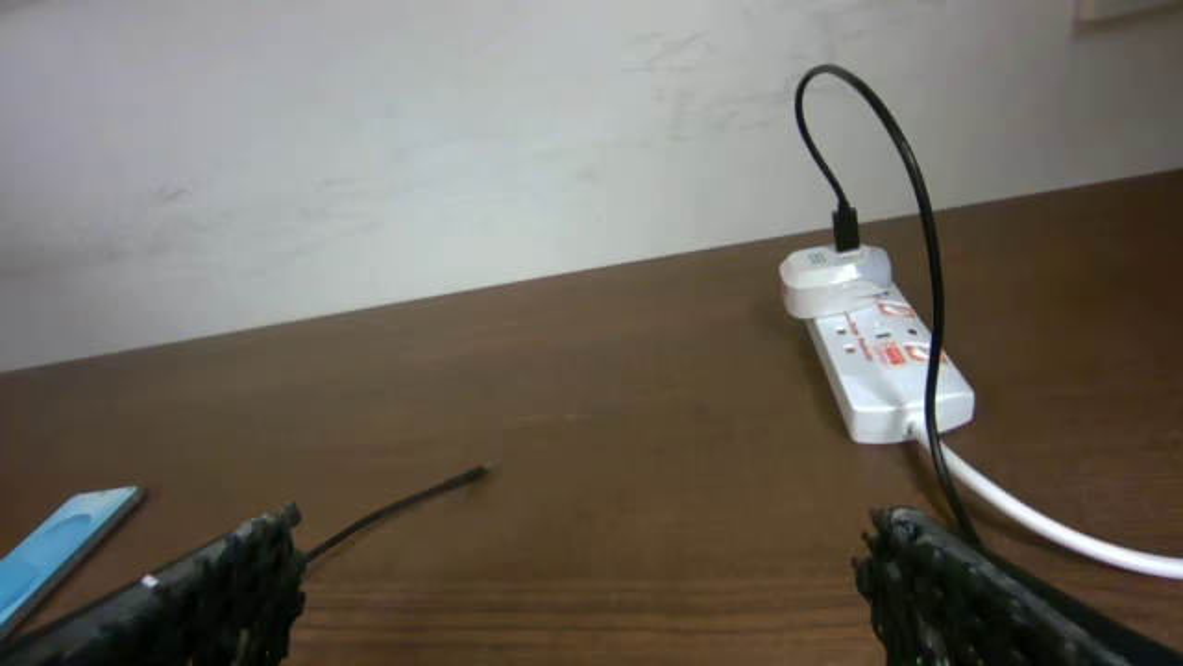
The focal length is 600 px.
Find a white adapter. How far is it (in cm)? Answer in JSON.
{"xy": [836, 280], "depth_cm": 39.3}
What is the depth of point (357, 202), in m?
0.63
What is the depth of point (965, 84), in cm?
50.8
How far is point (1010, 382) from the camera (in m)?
0.35
